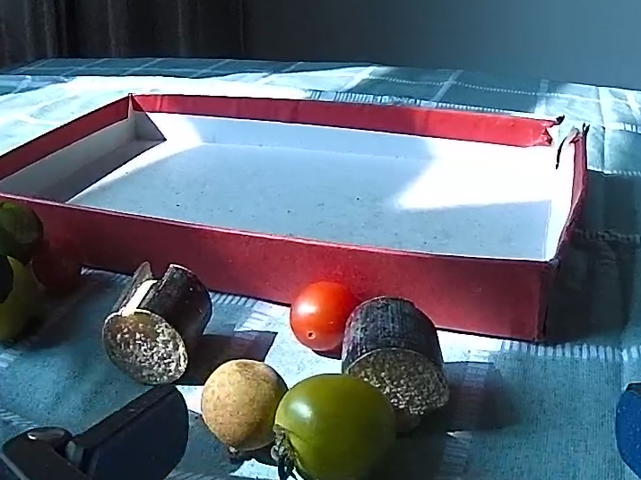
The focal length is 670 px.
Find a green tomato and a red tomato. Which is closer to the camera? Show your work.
Green tomato: pixel (333, 427), depth ≈ 17.7 cm
Red tomato: pixel (323, 306), depth ≈ 24.6 cm
Comparison: 17.7 < 24.6
Answer: green tomato
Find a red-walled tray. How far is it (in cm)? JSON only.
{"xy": [178, 169], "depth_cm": 41.3}
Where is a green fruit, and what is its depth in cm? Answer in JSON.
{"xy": [9, 229], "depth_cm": 25.6}
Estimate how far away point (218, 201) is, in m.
0.372
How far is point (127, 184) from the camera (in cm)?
39.0
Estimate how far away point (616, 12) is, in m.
1.082
